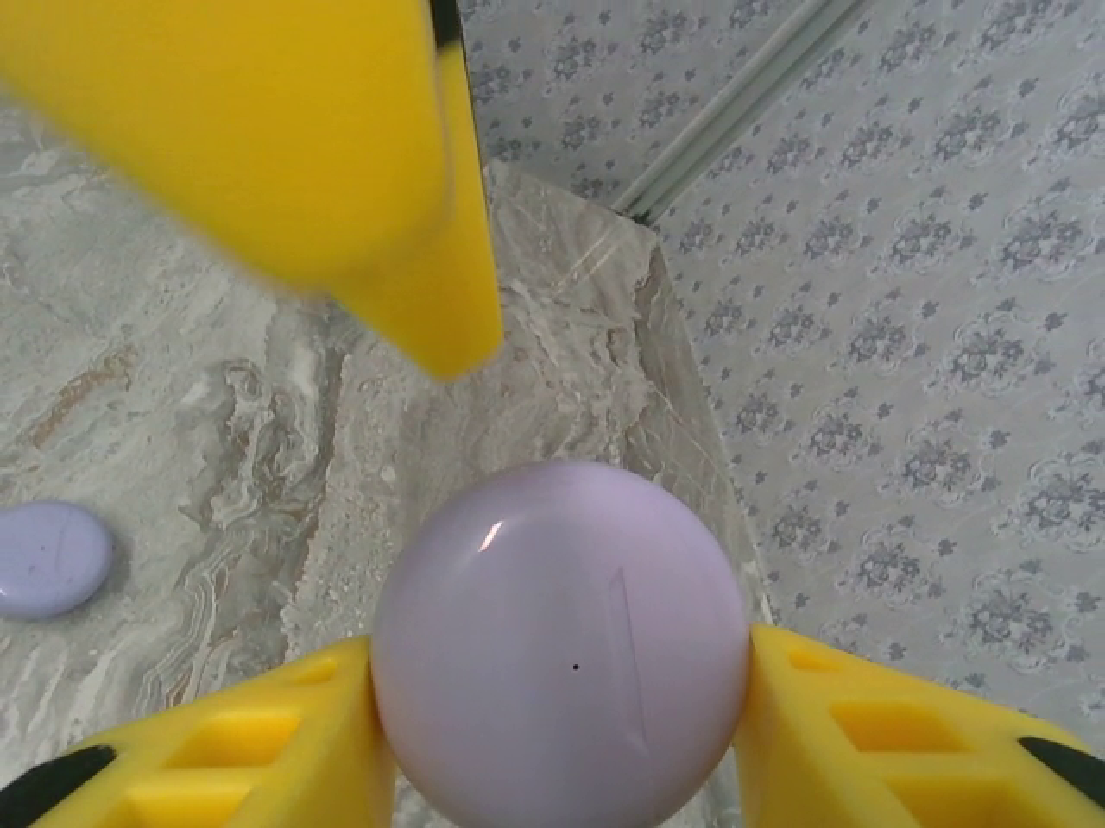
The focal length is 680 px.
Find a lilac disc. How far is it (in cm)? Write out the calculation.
Location: (56, 547)
Opposite edges: (56, 502), (56, 614)
Span in the image = 614 − 502 = 112 px
Real span ≈ 4.7 cm
Distance = focal length × real span / span in the image = 680 × 4.7 / 112 = 28.5 cm
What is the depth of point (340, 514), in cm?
38.0
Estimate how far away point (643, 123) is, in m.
0.73
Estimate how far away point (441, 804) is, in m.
0.08
